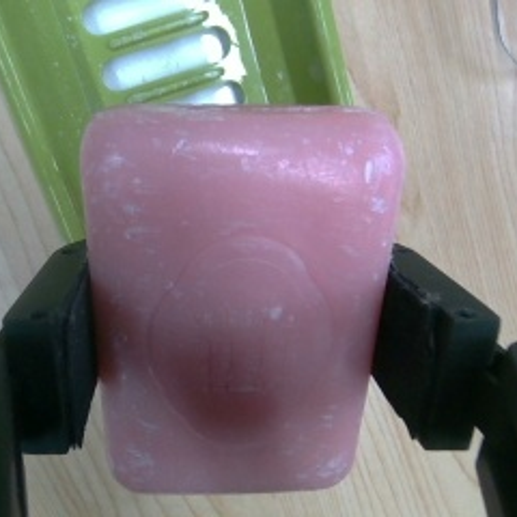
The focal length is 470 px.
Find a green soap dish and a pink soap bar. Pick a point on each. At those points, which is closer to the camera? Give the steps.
Green soap dish: at (89, 57), depth ≈ 13.8 cm
Pink soap bar: at (240, 197), depth ≈ 6.6 cm
Comparison: 6.6 < 13.8
Closer to the camera: pink soap bar
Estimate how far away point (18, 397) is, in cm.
6.7
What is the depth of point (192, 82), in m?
0.154
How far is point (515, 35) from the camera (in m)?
0.175
